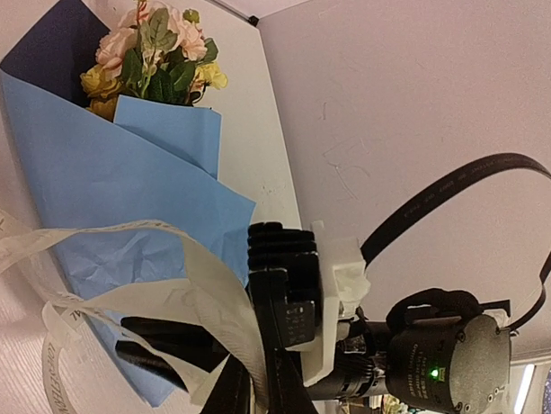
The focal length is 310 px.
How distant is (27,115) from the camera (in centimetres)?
18.7

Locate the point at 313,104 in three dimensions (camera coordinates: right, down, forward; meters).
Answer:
(0.096, -0.256, 0.739)

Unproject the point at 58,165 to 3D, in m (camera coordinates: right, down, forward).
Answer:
(-0.183, -0.035, 0.212)

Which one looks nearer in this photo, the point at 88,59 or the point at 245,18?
the point at 88,59

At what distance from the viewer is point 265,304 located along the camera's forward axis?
9.3 centimetres

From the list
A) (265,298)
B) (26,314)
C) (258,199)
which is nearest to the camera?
(265,298)

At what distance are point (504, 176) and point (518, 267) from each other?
0.238m

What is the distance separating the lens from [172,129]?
1.052 feet

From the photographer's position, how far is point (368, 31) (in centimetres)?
63.9

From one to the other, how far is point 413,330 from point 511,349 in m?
0.065

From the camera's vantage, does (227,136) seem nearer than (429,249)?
Yes

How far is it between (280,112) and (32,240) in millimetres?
676

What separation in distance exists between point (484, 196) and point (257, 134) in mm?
550

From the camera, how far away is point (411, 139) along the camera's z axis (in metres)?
0.662

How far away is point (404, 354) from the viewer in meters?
0.154

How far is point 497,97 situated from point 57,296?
85.4 cm

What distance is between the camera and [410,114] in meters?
0.650

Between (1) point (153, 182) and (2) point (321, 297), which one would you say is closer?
(2) point (321, 297)

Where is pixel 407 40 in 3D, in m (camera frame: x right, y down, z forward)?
(0.317, -0.392, 0.606)

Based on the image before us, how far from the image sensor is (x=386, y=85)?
65.5 cm

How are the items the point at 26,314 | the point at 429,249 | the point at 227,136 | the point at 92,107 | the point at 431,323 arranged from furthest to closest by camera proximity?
1. the point at 429,249
2. the point at 227,136
3. the point at 92,107
4. the point at 26,314
5. the point at 431,323

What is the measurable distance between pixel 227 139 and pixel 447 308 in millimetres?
442

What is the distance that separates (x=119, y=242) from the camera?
26.4 centimetres
